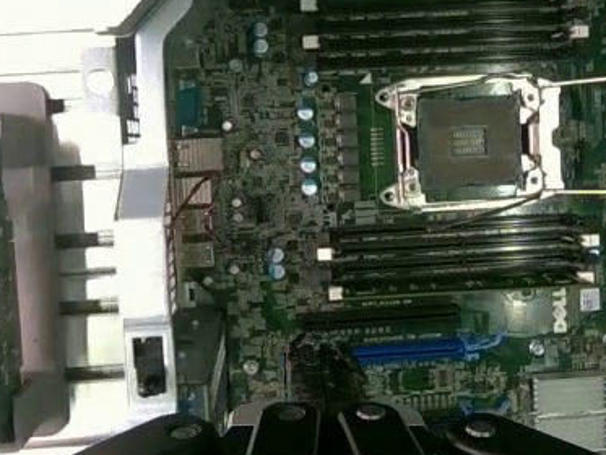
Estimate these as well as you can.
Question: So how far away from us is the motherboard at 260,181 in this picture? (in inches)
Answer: 14.0 in

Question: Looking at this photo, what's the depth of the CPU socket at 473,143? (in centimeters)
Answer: 35.8 cm

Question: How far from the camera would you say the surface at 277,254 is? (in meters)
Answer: 0.353 m

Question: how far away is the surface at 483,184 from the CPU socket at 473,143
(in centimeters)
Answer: 2.4 cm

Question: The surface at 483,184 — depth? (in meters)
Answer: 0.361 m

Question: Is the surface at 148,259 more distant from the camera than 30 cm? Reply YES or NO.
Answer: NO

